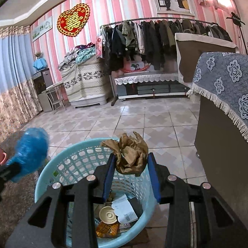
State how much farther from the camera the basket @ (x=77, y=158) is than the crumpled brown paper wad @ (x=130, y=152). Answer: Approximately 16.8 cm
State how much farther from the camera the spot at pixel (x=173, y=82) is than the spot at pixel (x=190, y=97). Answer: Approximately 105.0 cm
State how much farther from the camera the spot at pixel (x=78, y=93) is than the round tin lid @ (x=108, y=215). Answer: Approximately 160.0 cm
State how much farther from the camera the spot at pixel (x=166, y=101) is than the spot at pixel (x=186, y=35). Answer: Approximately 65.2 cm
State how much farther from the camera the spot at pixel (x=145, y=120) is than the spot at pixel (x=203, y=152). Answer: Approximately 69.5 cm
